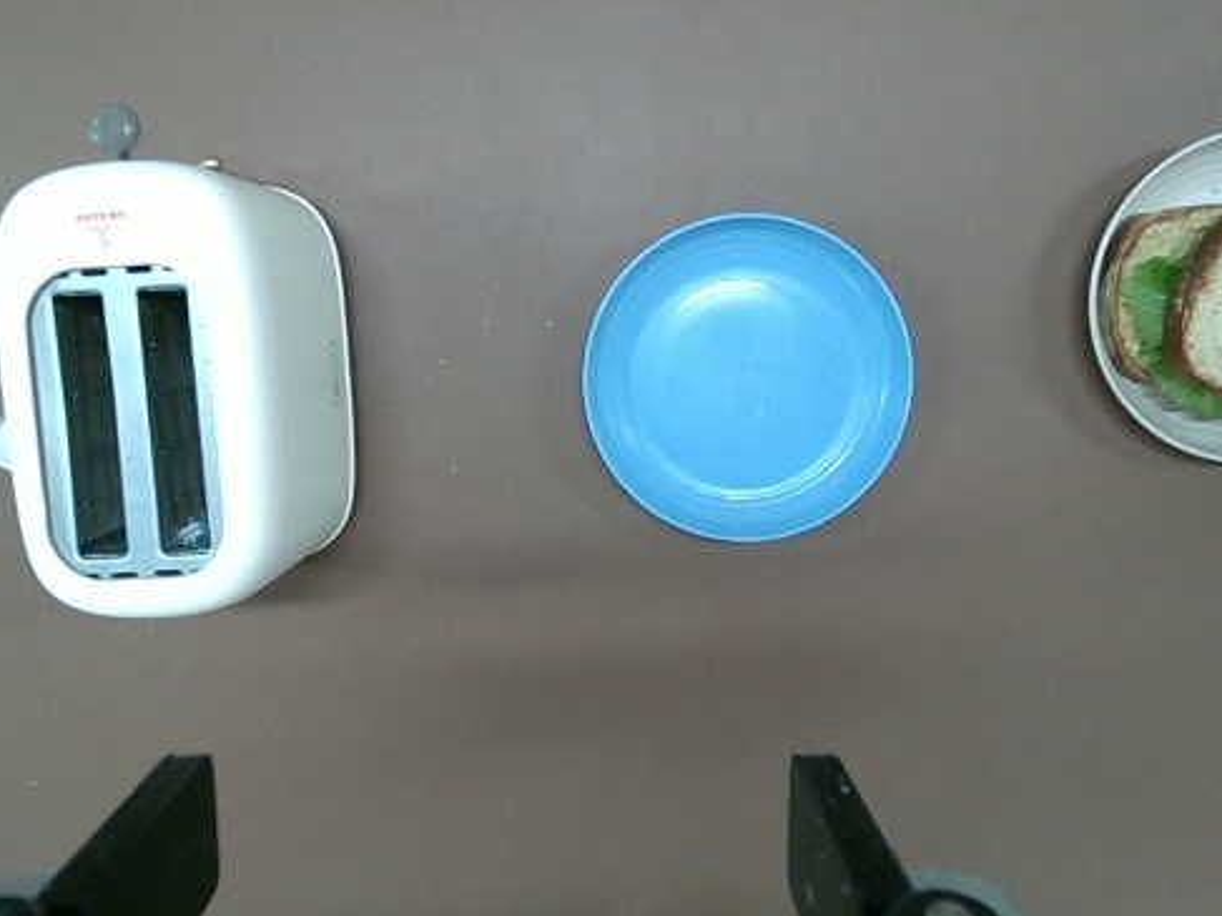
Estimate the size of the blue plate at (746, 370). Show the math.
Physical size ≈ 19.7 cm
Edges: (585, 377), (912, 377)
Size in the image = 912 − 585 = 327 px
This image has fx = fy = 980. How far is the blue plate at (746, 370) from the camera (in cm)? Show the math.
Depth = focal length × physical size ÷ size in the image = 980 × 19.7 ÷ 327 = 59.0 cm
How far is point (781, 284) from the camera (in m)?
0.598
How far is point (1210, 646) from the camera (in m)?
0.616
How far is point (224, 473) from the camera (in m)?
0.460
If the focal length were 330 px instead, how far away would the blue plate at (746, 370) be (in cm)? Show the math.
Depth = focal length × physical size ÷ size in the image = 330 × 19.7 ÷ 327 = 19.9 cm
